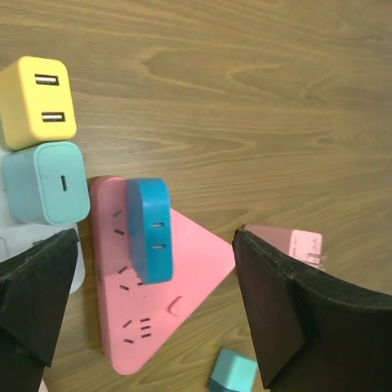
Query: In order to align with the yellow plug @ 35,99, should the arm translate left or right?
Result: left
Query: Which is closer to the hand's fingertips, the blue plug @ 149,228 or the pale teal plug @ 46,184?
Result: the blue plug
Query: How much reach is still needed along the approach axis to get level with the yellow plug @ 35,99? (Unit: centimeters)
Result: 5.1 centimeters
